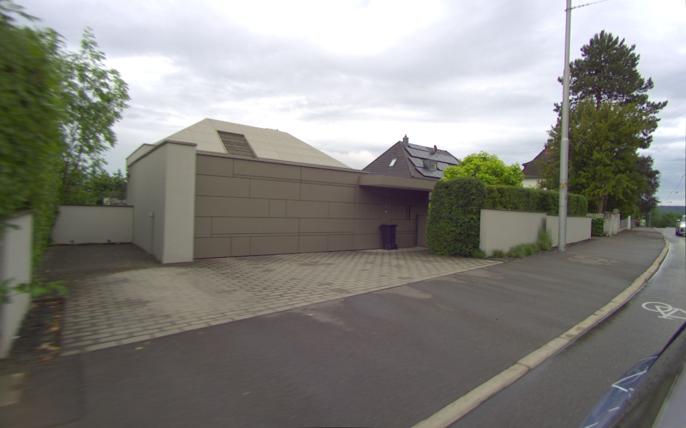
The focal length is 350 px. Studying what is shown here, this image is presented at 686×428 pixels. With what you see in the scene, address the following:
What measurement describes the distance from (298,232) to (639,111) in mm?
28148

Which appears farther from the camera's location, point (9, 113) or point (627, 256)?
point (627, 256)

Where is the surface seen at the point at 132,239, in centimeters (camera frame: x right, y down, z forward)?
(-751, 102, 1290)

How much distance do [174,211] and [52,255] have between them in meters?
3.80

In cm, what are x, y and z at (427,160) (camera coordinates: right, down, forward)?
(992, -526, 3933)

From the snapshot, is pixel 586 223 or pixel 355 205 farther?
pixel 586 223

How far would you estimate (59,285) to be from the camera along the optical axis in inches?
231

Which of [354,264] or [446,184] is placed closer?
[354,264]

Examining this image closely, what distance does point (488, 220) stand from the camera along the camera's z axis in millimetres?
10349

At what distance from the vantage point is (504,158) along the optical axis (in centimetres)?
1732

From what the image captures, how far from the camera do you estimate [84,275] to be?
6.83 metres

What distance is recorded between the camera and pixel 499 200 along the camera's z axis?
12230 millimetres

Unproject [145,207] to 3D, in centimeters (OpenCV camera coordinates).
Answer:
(-584, -7, 1075)

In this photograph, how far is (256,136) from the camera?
2924 cm

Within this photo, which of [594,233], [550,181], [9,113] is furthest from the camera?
[550,181]

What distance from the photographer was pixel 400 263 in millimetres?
8772

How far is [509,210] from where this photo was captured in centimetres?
1136

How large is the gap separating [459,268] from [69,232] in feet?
40.3

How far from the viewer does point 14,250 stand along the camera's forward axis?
3395 millimetres

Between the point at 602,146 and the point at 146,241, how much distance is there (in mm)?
29851

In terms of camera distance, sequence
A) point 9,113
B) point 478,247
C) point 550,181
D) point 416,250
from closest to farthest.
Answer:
point 9,113 → point 478,247 → point 416,250 → point 550,181

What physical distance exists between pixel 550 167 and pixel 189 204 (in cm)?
3006

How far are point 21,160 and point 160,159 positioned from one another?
5.70 meters
